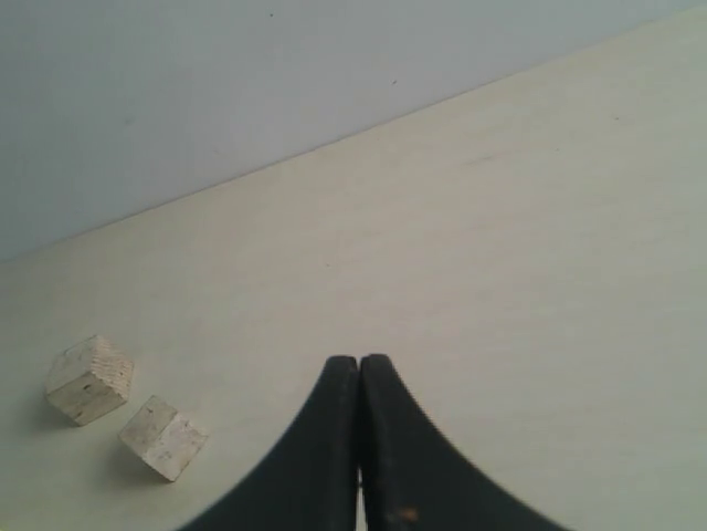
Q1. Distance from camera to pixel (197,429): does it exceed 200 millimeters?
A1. yes

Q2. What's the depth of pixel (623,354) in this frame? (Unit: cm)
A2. Around 32.2 centimeters.

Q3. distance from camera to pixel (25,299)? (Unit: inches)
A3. Maybe 28.9 inches.

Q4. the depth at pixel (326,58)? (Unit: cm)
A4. 60.4 centimeters, roughly.

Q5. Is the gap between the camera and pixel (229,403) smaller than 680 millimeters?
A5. yes

